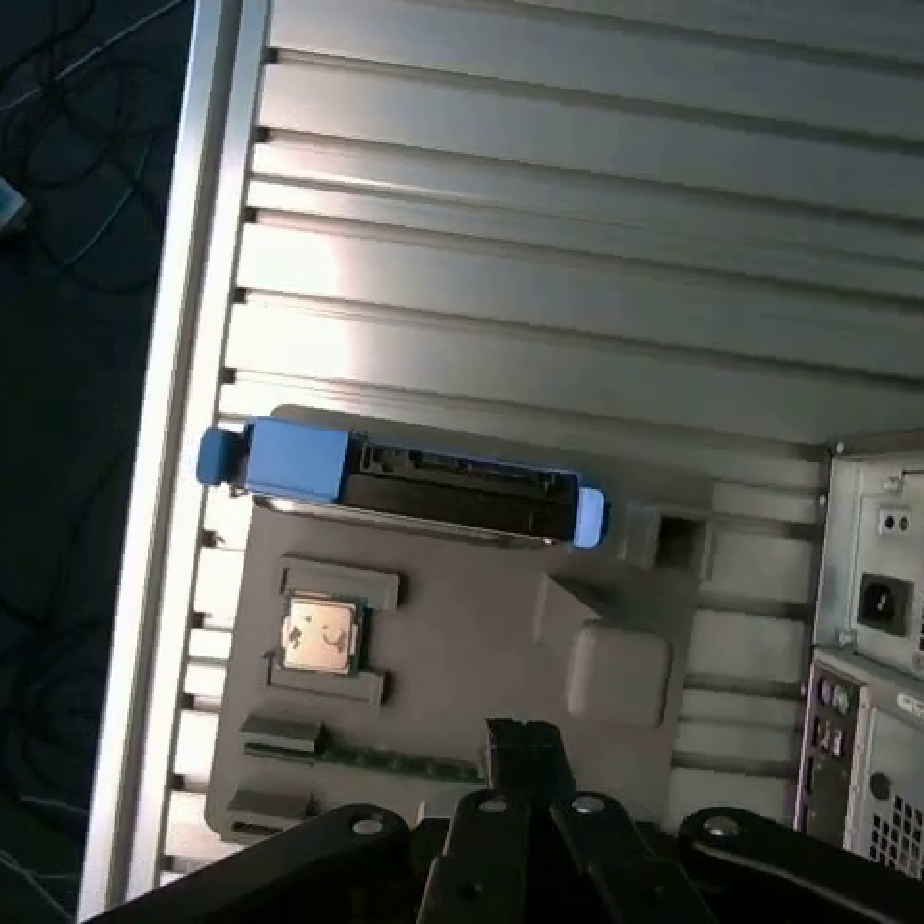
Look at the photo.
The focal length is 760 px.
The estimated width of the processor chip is 0.04 m.
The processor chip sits 0.35 m from the camera.
